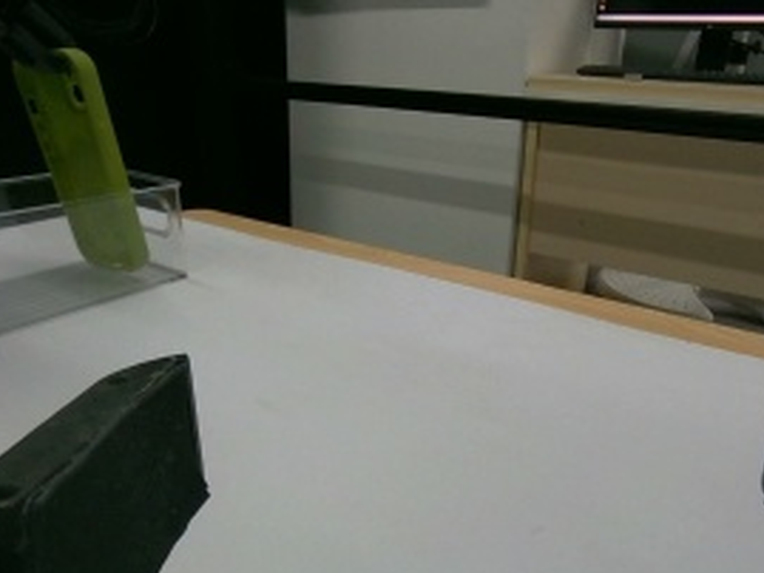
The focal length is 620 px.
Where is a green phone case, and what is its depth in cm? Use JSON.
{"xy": [63, 95], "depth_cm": 41.5}
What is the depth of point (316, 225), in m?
1.897
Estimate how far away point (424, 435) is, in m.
0.296
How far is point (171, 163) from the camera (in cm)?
140.5
